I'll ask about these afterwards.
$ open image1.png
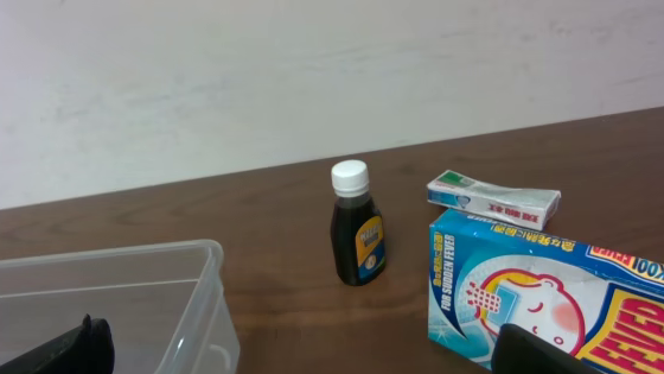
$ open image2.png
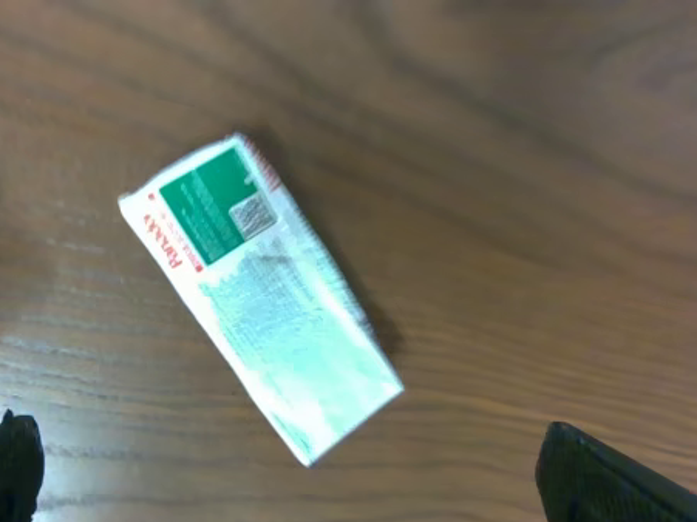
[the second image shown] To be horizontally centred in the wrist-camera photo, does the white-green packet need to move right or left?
right

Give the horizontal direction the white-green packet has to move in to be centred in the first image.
left

